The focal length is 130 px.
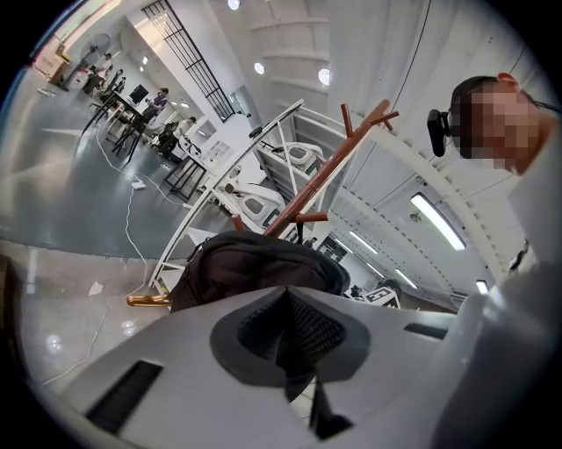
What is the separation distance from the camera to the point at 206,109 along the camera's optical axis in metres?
4.102

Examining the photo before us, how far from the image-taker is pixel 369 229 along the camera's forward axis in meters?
3.879

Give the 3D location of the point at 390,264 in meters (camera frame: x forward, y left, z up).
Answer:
(4.343, -4.264, -1.661)

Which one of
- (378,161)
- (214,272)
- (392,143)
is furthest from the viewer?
(378,161)

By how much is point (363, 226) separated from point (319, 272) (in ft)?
15.251

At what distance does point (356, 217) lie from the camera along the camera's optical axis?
12.835 ft

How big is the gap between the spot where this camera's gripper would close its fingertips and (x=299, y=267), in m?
0.108

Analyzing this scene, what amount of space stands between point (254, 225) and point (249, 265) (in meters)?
0.564

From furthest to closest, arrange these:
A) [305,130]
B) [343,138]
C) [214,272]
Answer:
[305,130] → [343,138] → [214,272]

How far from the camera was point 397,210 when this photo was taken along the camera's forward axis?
230.9cm

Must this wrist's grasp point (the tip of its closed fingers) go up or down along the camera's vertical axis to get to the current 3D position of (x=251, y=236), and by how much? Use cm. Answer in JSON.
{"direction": "up", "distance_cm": 2.9}

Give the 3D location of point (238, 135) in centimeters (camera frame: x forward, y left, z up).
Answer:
(483.1, 189.4, 368.9)

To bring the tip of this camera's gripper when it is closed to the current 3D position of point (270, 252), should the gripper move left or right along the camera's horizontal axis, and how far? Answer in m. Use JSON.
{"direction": "left", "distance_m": 0.031}

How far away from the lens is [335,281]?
0.739ft

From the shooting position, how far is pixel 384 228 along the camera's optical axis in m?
3.075

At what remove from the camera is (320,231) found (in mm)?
5258

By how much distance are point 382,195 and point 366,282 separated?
4234 mm

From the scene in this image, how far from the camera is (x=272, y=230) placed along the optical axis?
28.4 cm

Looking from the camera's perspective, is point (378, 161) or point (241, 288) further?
point (378, 161)

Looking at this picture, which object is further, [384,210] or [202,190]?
[202,190]

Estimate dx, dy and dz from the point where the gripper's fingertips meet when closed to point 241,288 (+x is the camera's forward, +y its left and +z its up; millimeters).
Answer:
(96, 80, -57)

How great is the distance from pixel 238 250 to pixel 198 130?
6.782 meters

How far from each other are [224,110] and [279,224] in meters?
7.322

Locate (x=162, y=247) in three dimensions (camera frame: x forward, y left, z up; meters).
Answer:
(0.943, 1.085, -0.223)

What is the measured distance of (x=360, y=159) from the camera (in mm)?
2043

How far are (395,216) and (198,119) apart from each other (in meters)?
7.651

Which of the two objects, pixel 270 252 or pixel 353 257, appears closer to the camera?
pixel 270 252
